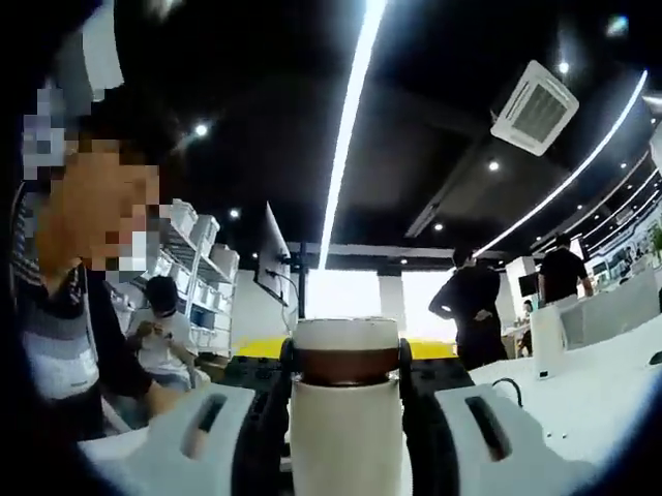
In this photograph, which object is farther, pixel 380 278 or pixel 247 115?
pixel 380 278

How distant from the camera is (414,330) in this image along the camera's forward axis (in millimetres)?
4574

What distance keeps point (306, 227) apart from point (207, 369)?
2797mm

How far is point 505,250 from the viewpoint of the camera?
14.790ft

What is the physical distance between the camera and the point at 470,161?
240.0 cm

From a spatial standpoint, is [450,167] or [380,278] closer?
[450,167]

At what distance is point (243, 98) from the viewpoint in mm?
1718

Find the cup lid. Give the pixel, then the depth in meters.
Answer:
[345,340], 0.093 meters

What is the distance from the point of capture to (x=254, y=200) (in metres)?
3.18

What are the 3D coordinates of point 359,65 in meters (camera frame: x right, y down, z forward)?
(0.126, -1.294, 1.218)

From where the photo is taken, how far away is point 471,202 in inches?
122.52

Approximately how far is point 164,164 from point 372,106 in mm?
2992

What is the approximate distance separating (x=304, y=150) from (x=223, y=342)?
307.2cm

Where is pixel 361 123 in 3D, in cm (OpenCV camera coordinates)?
(20.8, -127.1, 210.4)

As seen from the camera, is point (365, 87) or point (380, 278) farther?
point (380, 278)

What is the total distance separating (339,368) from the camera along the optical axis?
89mm

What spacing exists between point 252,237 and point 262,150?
215.0 centimetres

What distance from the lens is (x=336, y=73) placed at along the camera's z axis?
5.183 ft
